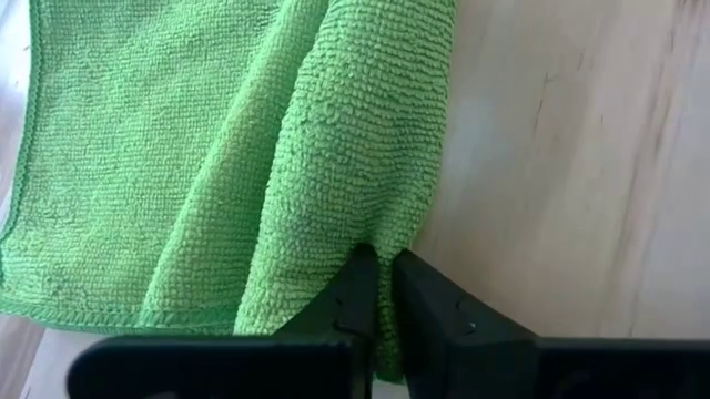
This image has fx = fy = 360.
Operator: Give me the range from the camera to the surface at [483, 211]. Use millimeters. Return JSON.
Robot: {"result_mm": 103}
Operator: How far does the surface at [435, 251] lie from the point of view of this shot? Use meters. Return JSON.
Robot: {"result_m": 0.105}
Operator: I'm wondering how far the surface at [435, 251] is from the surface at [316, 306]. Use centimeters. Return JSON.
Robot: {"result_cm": 4.8}
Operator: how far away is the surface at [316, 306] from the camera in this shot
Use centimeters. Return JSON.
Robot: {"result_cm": 6.8}
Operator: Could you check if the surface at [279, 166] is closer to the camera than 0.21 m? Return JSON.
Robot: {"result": true}
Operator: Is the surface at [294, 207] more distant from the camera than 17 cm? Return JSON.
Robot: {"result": false}
